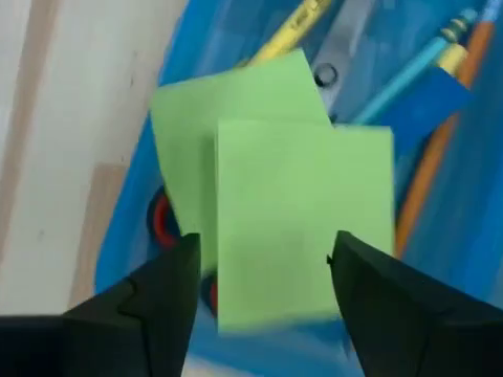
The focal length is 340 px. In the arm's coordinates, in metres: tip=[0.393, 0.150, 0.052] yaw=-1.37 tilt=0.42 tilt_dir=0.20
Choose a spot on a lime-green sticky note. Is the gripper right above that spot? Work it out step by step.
Lime-green sticky note: at (306, 181)
Where the gripper would land: (263, 243)
Error right in the picture ≈ 0.017 m
Error up in the picture ≈ 0.022 m
Picture right, in the arm's axes = (cos(yaw), sin(yaw)) = (cos(-1.37), sin(-1.37)) = (0.199, -0.980)
Picture up, in the arm's axes = (-sin(yaw), cos(yaw)) = (0.980, 0.199)
Move = error right × picture right + error up × picture up = 0.017 × (0.199, -0.980) + 0.022 × (0.980, 0.199) = (0.025, -0.012) m
Goal = tip + move = (0.393, 0.150) + (0.025, -0.012) = (0.418, 0.138) m
Distance to move = √(0.025² + (-0.012)²) = 0.028 m
Lined up (within 0.02 m)? 0.028 ≥ 0.02, so no
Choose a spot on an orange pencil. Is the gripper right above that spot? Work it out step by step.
Orange pencil: at (420, 186)
Where the gripper would land: (263, 243)
Error right in the picture ≈ 0.080 m
Error up in the picture ≈ 0.023 m
Picture right, in the arm's axes = (cos(yaw), sin(yaw)) = (cos(-1.37), sin(-1.37)) = (0.199, -0.980)
Picture up, in the arm's axes = (-sin(yaw), cos(yaw)) = (0.980, 0.199)
Move = error right × picture right + error up × picture up = 0.080 × (0.199, -0.980) + 0.023 × (0.980, 0.199) = (0.038, -0.074) m
Goal = tip + move = (0.393, 0.150) + (0.038, -0.074) = (0.431, 0.076) m
Distance to move = √(0.038² + (-0.074)²) = 0.083 m
Lined up (within 0.02 m)? 0.083 ≥ 0.02, so no
